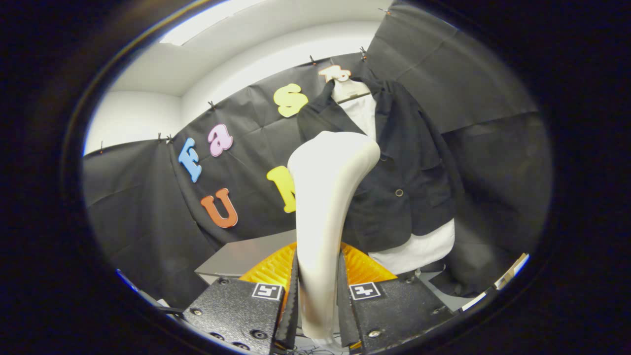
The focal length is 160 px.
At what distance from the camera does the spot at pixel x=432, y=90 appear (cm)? Roughly 44.1 cm.
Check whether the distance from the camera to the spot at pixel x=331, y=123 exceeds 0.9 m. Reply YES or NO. NO.
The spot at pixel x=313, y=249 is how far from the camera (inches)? Roughly 4.3 in.
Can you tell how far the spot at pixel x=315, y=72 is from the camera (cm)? Roughly 82.2 cm.
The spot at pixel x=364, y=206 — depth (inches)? Roughly 17.9 in.
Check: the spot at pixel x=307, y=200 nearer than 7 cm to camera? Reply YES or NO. NO.
